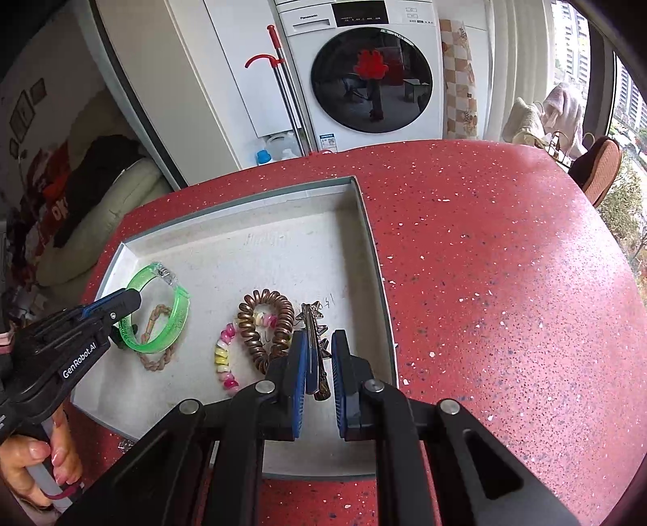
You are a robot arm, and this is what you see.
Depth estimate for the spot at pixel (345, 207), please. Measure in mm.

221

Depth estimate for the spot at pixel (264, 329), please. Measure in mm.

166

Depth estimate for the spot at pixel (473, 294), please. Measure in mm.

154

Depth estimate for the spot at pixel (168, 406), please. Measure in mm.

150

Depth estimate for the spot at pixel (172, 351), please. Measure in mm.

176

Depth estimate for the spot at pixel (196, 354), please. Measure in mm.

172

